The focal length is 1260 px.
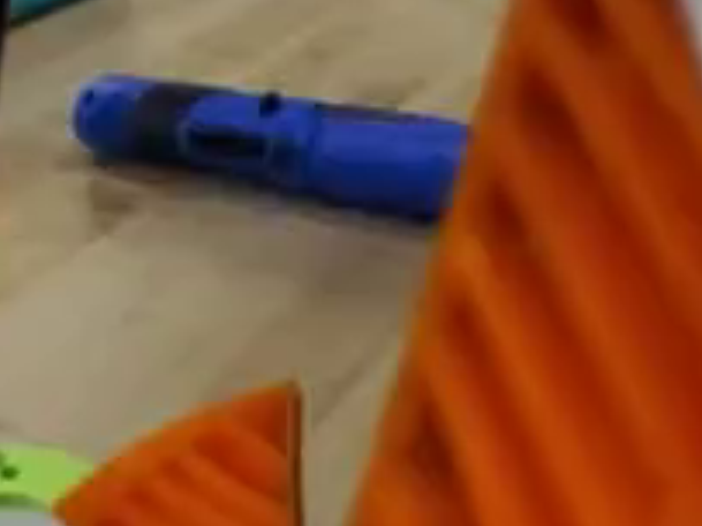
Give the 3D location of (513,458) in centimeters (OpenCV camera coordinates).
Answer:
(1.0, 1.2, 8.0)

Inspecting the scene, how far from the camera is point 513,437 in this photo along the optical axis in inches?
3.15

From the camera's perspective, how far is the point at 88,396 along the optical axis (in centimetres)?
44.2

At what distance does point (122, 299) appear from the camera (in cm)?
49.7

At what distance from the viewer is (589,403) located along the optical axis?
0.075 meters

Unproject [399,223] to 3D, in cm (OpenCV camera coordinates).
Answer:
(2.1, -1.7, 57.8)

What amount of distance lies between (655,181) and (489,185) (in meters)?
0.014

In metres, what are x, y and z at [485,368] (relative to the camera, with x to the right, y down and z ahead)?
(0.009, 0.007, 0.082)

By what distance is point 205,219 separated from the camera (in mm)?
560

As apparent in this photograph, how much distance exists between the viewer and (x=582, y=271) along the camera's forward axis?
75 mm

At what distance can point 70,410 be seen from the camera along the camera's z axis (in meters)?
0.433

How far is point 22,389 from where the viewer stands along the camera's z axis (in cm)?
43.8

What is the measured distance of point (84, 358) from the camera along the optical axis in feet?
1.509
